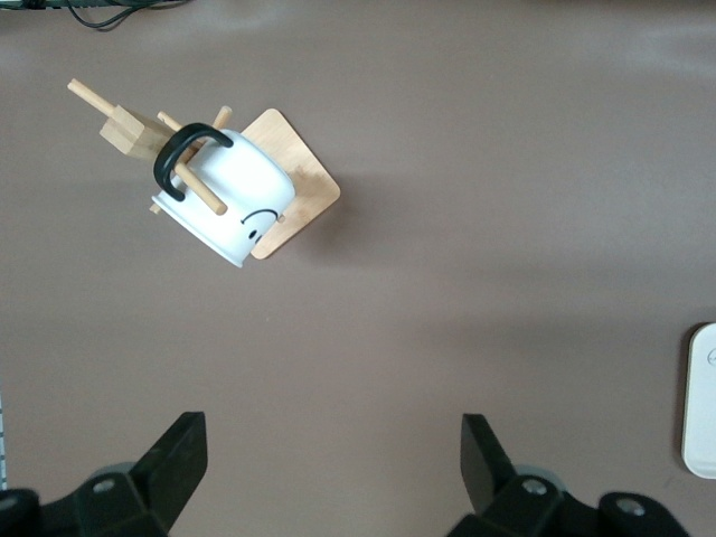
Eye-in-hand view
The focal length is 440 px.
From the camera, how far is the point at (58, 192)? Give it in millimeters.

Roughly 671 millimeters.

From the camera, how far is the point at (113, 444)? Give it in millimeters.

Roughly 695 millimeters.

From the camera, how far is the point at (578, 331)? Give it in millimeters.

Roughly 614 millimeters.

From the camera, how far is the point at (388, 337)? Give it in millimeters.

Roughly 640 millimeters.

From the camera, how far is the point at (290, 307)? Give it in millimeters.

Roughly 650 millimeters.

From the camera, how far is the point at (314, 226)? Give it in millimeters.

Roughly 637 millimeters.

